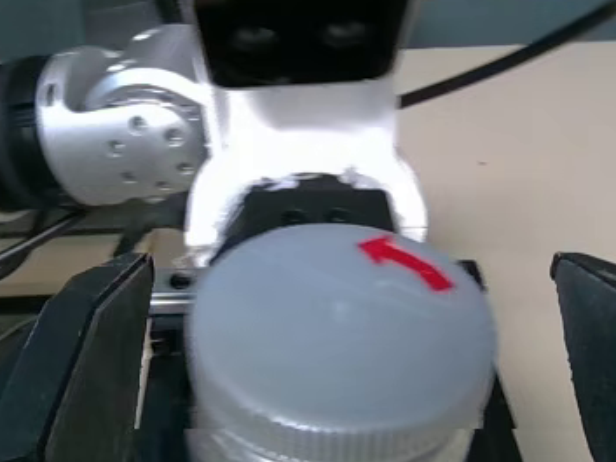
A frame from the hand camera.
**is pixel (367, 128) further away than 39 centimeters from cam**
No

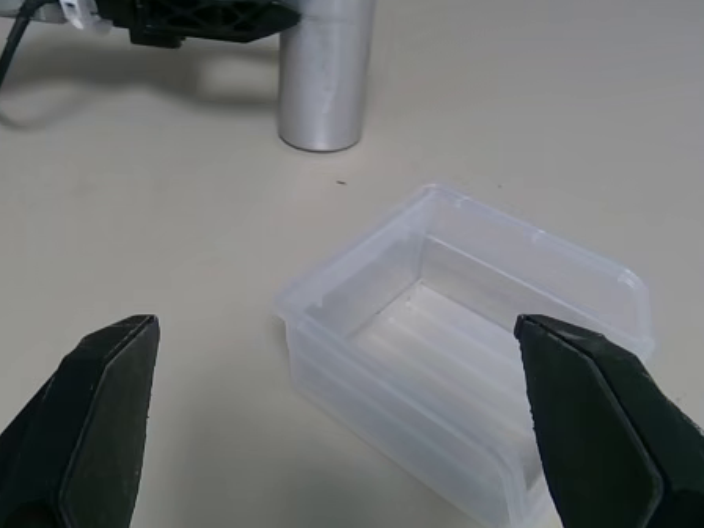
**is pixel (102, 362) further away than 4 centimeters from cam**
Yes

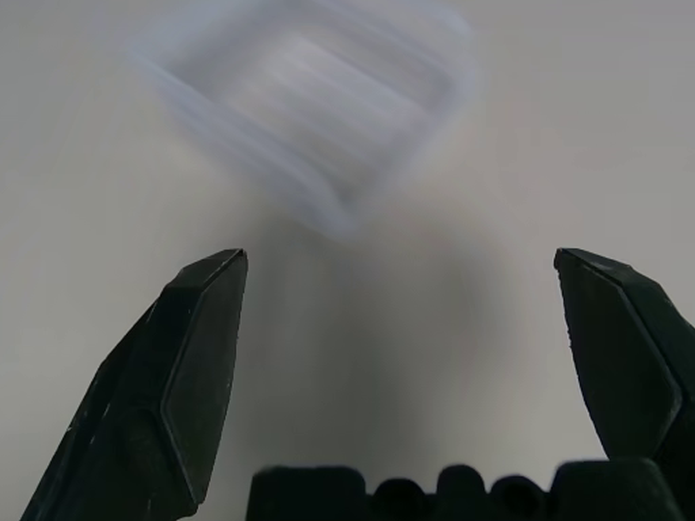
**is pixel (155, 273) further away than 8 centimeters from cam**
Yes

